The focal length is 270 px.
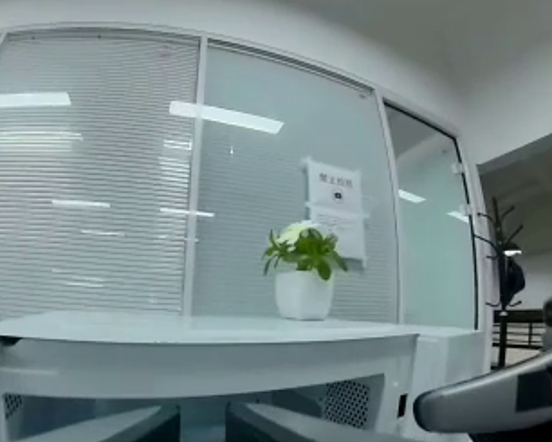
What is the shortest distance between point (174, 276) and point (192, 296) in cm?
10.3

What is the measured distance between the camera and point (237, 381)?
0.492 ft

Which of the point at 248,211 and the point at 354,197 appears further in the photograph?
the point at 354,197

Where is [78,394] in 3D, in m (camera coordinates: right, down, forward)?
(-0.103, 0.092, 0.100)

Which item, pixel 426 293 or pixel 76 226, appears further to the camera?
pixel 426 293

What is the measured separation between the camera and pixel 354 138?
156.1 cm

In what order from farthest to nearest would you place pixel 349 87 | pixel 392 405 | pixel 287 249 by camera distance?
pixel 349 87
pixel 287 249
pixel 392 405

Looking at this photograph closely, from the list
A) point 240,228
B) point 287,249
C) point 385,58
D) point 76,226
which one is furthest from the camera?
point 385,58

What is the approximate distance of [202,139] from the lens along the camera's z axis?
1.140m

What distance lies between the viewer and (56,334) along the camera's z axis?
4.49 inches

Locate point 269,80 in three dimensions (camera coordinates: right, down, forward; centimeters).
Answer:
(-0.9, -73.3, 140.0)

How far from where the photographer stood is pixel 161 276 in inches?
36.23

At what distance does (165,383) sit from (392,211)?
1.614 meters

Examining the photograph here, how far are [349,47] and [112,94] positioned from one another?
1.523 m

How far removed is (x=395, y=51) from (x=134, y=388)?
2.600 meters

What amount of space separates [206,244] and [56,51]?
117.4 centimetres

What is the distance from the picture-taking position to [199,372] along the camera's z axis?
5.45 inches

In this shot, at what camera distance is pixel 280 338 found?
0.182 metres

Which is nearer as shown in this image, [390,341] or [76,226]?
[390,341]

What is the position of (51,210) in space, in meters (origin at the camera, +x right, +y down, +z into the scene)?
(-0.810, -0.075, 0.791)

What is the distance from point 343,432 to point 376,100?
77.83 inches

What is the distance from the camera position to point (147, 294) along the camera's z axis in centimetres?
87.9

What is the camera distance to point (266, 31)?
148.2 centimetres
